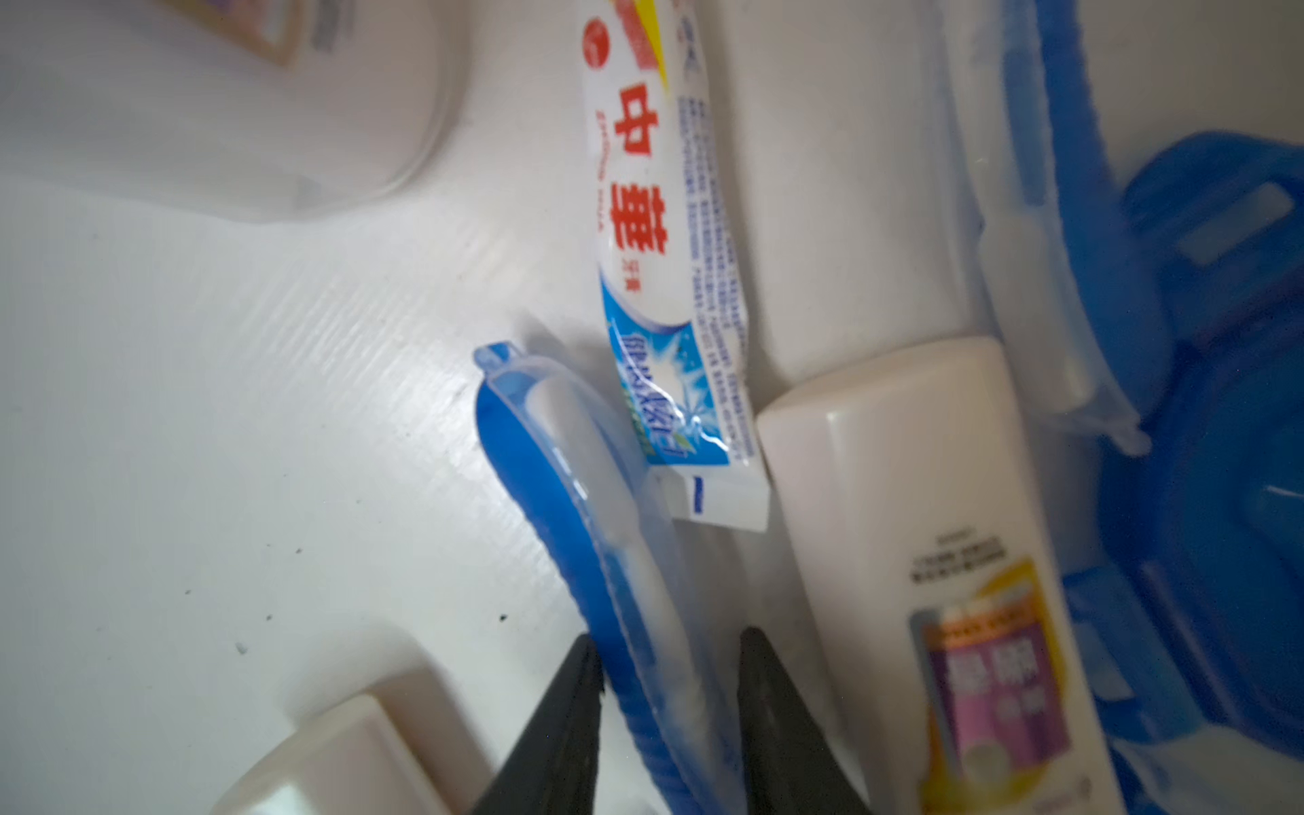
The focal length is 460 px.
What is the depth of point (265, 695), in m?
0.11
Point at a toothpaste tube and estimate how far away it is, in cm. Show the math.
Position in the image: (667, 261)
Endpoints: (599, 275), (735, 255)
Span in pixels = √((735 − 599)² + (275 − 255)²) = 137 px
Real span ≈ 2.4 cm
Distance from the camera = focal length × real span ÷ span in pixels = 460 × 2.4 ÷ 137 = 8.1 cm
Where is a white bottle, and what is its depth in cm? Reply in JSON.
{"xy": [934, 734], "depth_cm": 7.2}
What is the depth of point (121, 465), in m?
0.10
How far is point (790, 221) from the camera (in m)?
0.09
